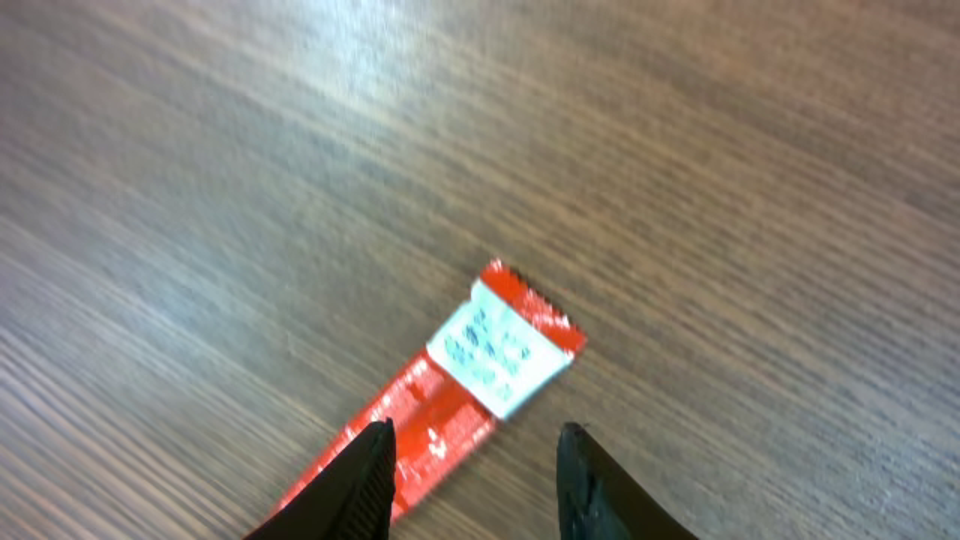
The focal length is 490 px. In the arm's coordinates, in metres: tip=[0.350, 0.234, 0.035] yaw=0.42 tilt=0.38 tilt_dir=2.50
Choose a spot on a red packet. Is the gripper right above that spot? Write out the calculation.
Red packet: at (507, 342)
Spot straight below the gripper: (503, 382)
Error right in the picture ~ 0.001 m
Error up in the picture ~ 0.012 m
Picture right, in the arm's axes = (cos(yaw), sin(yaw)) = (cos(0.42), sin(0.42)) = (0.913, 0.408)
Picture up, in the arm's axes = (-sin(yaw), cos(yaw)) = (-0.408, 0.913)
Move = error right * picture right + error up * picture up = 0.001 * (0.913, 0.408) + 0.012 * (-0.408, 0.913) = (-0.004, 0.011) m
Target = tip + move = (0.350, 0.234) + (-0.004, 0.011) = (0.346, 0.245) m
Distance to move = sqrt((-0.004)**2 + 0.011**2) = 0.012 m
Lined up (within 0.02 m)? 0.012 < 0.02, so yes
